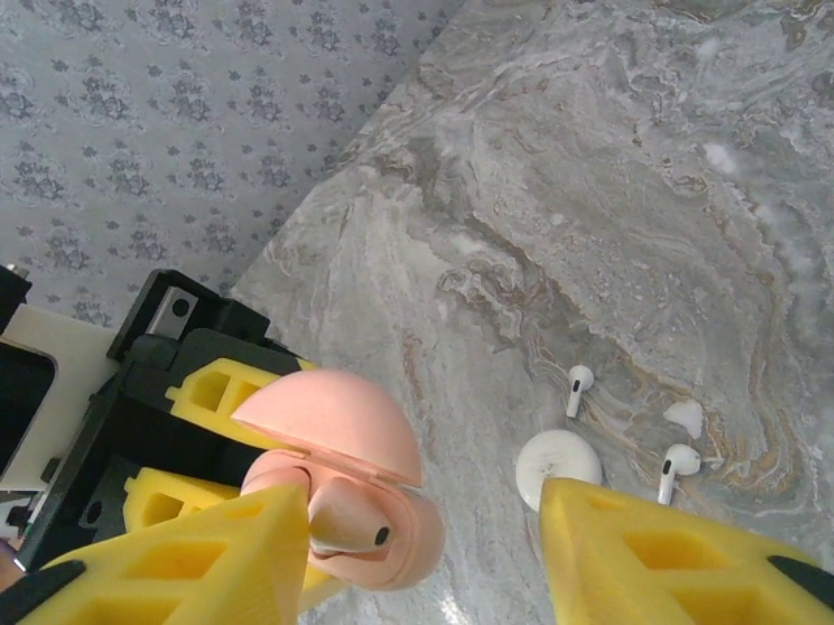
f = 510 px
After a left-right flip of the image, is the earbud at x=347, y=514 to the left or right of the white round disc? right
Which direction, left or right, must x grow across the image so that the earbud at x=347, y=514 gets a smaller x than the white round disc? right
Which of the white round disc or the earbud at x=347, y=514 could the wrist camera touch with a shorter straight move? the earbud
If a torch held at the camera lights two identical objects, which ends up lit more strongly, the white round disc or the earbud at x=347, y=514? the earbud
